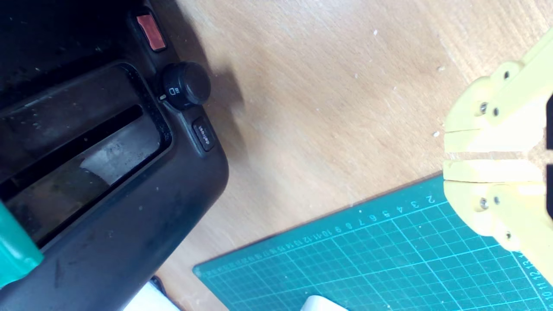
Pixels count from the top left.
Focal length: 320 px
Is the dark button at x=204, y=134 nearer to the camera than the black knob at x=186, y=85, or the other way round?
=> the black knob
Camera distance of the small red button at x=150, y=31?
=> 25.4 cm
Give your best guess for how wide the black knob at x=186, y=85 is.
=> 3.8 cm
